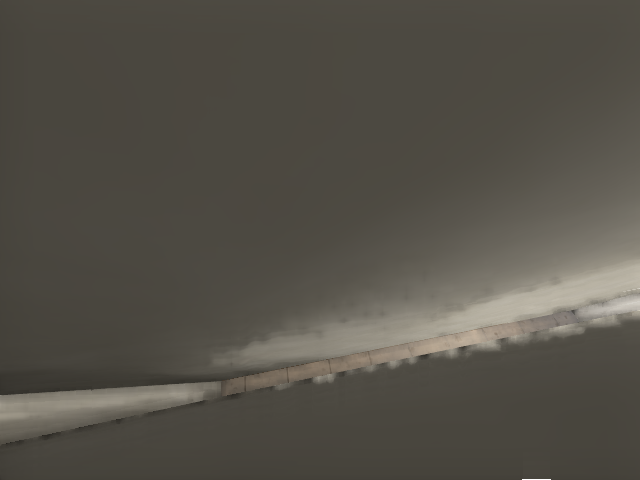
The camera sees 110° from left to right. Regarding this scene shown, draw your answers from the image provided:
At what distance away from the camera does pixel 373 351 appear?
6.038 feet

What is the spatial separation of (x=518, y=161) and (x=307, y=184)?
0.137 meters

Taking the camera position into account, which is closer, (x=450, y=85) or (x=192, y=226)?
(x=450, y=85)

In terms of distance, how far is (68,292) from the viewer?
18.6cm

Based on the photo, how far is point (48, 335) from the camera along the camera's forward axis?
0.860 feet

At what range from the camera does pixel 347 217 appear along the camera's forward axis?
0.543 ft

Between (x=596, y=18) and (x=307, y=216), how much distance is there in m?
0.148

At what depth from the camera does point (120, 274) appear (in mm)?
177

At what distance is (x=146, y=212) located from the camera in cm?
12.7

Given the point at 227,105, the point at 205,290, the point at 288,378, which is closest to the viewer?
the point at 227,105

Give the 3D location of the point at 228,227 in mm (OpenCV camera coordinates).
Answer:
(-61, -8, 151)

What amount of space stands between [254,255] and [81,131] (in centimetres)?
12.1

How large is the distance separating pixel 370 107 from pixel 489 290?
1.870 ft

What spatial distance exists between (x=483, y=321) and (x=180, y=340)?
1.484m

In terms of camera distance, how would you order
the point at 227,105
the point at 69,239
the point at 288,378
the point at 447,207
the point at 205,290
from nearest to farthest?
the point at 227,105 < the point at 69,239 < the point at 447,207 < the point at 205,290 < the point at 288,378

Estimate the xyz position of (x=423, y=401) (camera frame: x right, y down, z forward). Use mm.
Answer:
(16, 26, 36)

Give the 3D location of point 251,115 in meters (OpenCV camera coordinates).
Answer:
(-0.028, -0.050, 0.092)

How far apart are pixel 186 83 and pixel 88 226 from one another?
108mm

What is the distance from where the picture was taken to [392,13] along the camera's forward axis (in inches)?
2.85

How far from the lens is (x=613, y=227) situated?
11.41 inches

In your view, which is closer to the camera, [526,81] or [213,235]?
[526,81]

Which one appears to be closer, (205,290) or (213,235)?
(213,235)

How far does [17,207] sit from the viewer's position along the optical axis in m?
0.109
